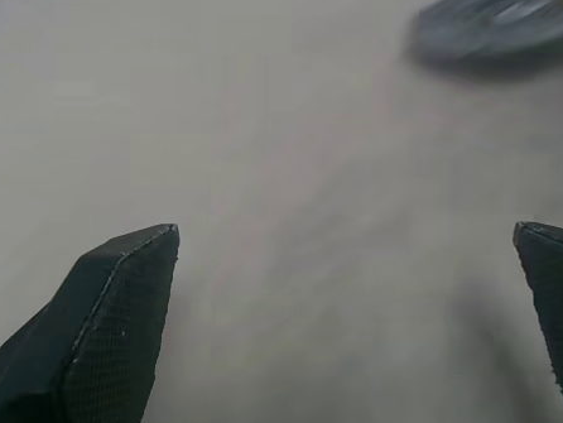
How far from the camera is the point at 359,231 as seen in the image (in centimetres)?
14.9

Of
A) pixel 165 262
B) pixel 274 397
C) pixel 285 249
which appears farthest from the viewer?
pixel 285 249

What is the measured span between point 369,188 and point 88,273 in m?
0.106

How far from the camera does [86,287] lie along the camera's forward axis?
0.230 ft

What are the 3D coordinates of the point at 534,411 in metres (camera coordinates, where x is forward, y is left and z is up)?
(0.100, -0.051, -0.041)

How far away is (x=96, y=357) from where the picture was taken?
0.065m

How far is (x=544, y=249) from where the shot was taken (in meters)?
0.089

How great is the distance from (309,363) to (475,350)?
0.039 m

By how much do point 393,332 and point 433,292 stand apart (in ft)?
0.051

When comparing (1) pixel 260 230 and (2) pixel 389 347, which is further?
(1) pixel 260 230

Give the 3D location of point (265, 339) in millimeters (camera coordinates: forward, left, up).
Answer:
(129, 4, -33)

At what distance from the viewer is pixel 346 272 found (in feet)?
0.459

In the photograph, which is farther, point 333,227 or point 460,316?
point 333,227

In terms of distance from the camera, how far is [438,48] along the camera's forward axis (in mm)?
194

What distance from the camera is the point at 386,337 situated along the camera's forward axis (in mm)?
122

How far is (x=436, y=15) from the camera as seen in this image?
21.6cm

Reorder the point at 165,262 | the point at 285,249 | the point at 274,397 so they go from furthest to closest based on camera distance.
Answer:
the point at 285,249 → the point at 274,397 → the point at 165,262

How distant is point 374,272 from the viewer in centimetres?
13.7

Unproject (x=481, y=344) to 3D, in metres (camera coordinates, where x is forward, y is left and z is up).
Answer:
(0.115, -0.046, -0.031)

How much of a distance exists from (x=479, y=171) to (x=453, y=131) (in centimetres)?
2.3

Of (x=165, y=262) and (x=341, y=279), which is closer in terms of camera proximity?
(x=165, y=262)

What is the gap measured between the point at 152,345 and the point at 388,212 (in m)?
0.089

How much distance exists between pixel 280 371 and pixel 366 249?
0.044 meters
